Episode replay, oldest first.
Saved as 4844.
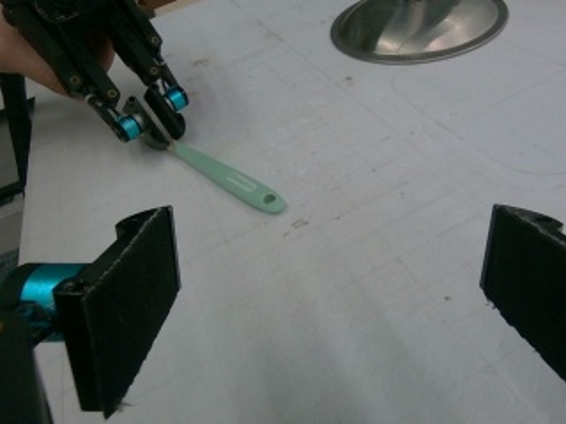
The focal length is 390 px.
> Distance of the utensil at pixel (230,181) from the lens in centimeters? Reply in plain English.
The z-distance from the camera to the utensil at pixel (230,181) is 24.7 cm.
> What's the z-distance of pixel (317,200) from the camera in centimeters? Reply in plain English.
Pixel (317,200) appears at a camera distance of 21.9 cm.
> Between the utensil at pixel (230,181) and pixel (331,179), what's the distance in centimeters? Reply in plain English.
The utensil at pixel (230,181) and pixel (331,179) sit about 6.5 cm from each other.
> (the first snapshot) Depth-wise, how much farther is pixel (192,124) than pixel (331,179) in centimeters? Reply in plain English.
How much farther pixel (192,124) is than pixel (331,179) from the camera: 7.5 cm.
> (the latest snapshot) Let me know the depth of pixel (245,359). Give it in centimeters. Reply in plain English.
The camera sees pixel (245,359) at a depth of 16.6 cm.
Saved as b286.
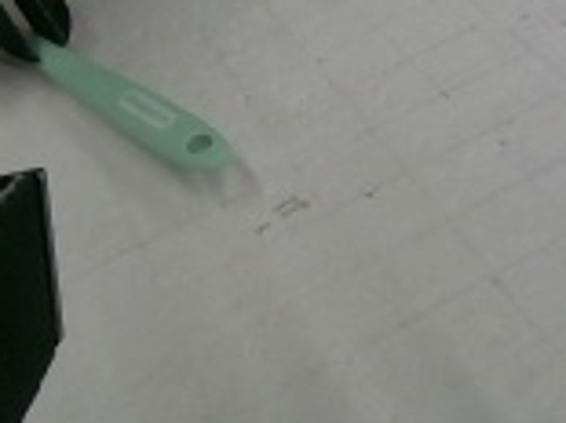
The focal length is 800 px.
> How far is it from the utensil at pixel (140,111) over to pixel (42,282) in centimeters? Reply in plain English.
Pixel (42,282) lies at a distance from the utensil at pixel (140,111) of about 14.7 cm.
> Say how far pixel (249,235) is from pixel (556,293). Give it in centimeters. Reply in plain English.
The segment joining pixel (249,235) and pixel (556,293) has a length of 7.7 cm.
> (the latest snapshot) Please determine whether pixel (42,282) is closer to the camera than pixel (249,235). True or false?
True
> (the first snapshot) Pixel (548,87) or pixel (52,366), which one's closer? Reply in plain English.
Comparing how far pixel (52,366) and pixel (548,87) are from the camera, the nearer is pixel (52,366).
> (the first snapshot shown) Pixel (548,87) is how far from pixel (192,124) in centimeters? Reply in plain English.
Between pixel (192,124) and pixel (548,87), the distance is 24.9 cm.
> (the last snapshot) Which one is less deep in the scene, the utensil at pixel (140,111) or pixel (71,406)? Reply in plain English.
Of the two, the utensil at pixel (140,111) and pixel (71,406), the one nearest the camera is pixel (71,406).
